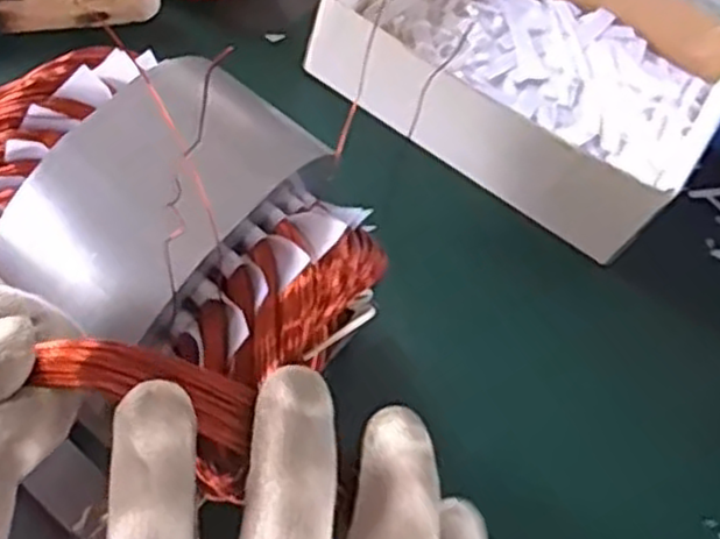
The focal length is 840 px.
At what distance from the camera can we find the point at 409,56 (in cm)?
56.4

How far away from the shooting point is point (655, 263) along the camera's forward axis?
596 millimetres

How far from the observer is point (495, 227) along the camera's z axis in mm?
578

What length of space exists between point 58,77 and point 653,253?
0.42m

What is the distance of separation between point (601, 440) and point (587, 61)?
25.5 centimetres

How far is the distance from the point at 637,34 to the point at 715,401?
0.840 ft

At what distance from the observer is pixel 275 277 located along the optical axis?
29.8 cm

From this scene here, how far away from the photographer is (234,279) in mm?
301

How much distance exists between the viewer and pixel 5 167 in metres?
0.31

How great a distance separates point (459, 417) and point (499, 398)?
0.03m

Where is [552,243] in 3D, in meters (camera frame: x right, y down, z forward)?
(0.120, -0.019, 0.582)

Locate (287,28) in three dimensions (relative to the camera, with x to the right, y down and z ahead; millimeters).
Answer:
(-55, -183, 623)

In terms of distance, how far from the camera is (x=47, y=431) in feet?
0.68

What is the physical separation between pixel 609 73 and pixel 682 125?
0.184ft

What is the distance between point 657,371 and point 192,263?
1.192 ft

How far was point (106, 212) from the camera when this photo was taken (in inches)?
11.28

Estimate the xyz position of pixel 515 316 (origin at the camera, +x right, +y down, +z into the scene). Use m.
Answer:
(0.091, 0.026, 0.553)

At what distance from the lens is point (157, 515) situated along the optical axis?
202 millimetres

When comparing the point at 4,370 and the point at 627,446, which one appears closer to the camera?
the point at 4,370
